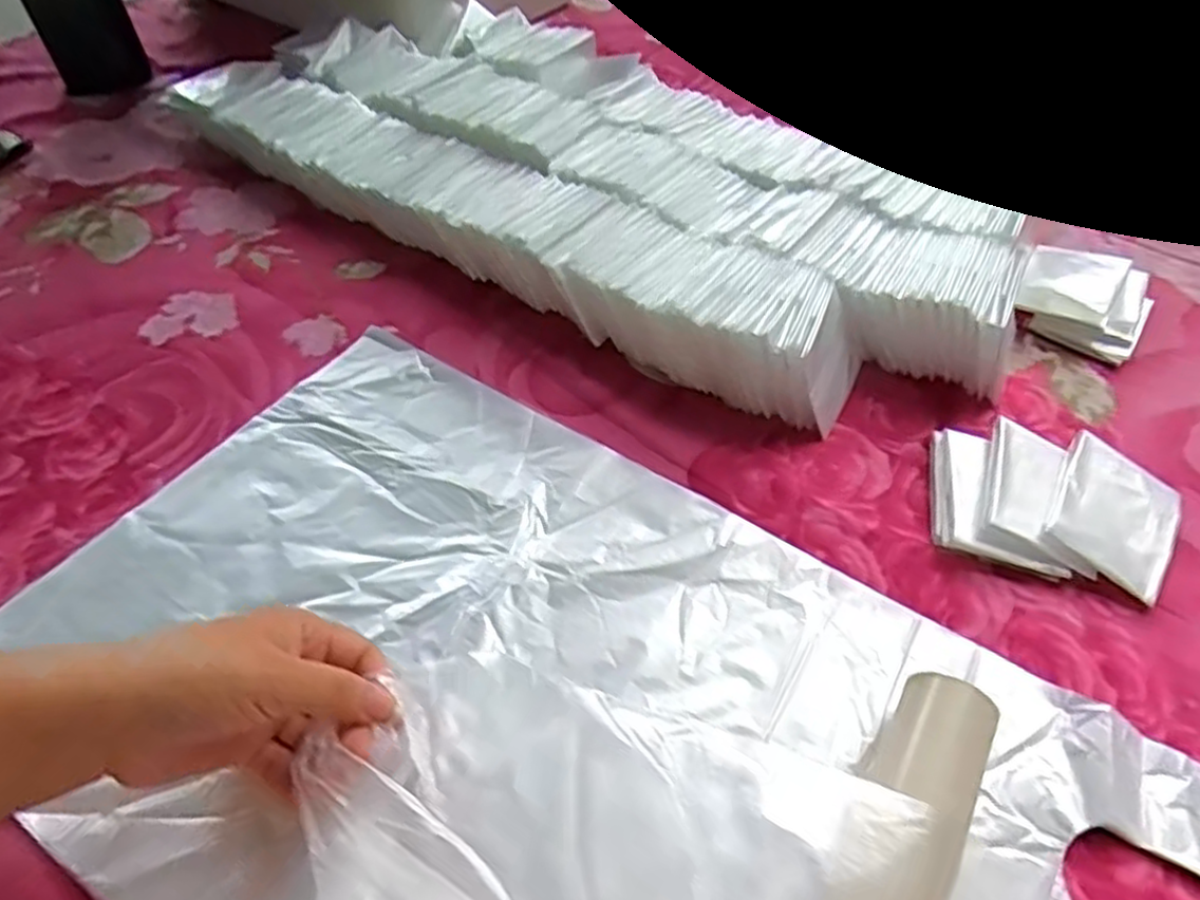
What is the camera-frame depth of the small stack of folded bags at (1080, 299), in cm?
53.7
